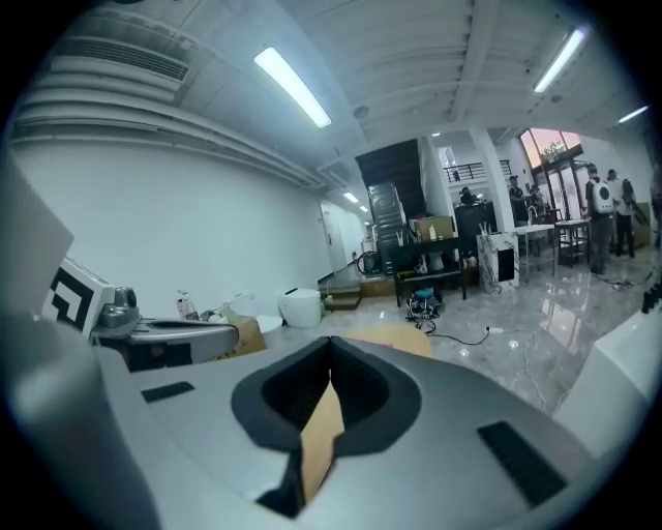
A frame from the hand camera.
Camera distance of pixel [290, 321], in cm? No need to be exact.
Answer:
213
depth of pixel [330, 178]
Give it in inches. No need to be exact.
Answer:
127
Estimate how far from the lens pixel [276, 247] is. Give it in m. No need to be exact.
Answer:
2.38
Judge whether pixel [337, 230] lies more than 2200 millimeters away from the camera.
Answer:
Yes.
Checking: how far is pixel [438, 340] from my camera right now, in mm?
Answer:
1172
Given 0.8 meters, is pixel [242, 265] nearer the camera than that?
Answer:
No.
